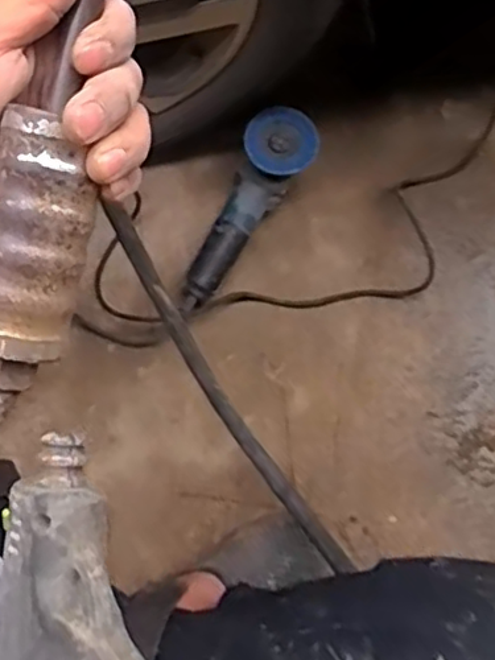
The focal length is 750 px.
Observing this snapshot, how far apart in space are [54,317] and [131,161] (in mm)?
73

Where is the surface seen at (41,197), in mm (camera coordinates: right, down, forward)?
(-83, -53, 289)

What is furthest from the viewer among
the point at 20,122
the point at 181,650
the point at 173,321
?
the point at 173,321

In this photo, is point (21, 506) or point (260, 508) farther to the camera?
point (260, 508)

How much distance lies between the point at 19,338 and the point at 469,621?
16.32 inches

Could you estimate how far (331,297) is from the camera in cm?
114.1

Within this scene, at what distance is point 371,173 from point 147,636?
0.814 meters

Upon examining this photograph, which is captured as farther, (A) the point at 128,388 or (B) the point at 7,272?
(A) the point at 128,388

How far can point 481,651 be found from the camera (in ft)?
1.881

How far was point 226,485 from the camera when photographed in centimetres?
106.1

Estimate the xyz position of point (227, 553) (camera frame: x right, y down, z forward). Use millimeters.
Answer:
(-32, 278, 1022)

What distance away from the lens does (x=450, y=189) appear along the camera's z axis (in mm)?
1219

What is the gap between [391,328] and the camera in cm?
116.9

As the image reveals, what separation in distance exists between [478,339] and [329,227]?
0.265 meters

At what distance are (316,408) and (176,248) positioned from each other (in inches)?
12.04

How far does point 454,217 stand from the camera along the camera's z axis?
1213 mm

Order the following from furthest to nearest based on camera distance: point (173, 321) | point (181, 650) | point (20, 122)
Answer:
point (173, 321) > point (181, 650) > point (20, 122)

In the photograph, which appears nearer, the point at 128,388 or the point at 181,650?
the point at 181,650

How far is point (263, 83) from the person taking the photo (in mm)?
972

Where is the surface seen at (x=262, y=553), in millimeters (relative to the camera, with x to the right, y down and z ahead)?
(11, 271, 1003)

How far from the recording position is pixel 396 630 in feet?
1.913

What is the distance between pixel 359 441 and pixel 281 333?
0.188 meters

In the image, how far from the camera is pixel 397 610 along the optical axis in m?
0.602
